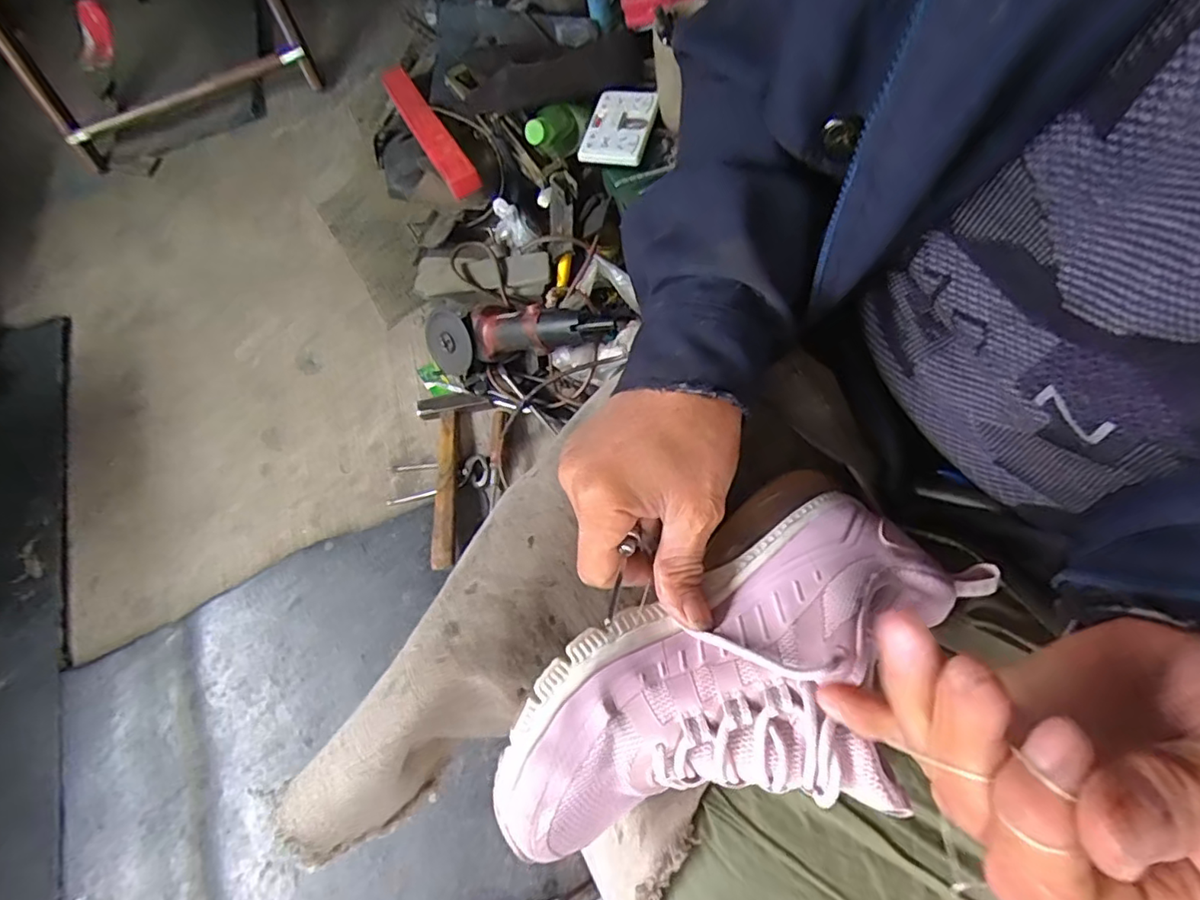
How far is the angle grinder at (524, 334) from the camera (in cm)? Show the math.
Edges: (425, 322), (626, 320)
Actual size ≈ 27.0 cm
Size in pixels = sqrt((626 - 425)^2 + (322 - 320)^2) = 201 px
Focal length ≈ 590 px
Depth = focal length * actual size / size in pixels = 590 * 27.0 / 201 = 79.3 cm
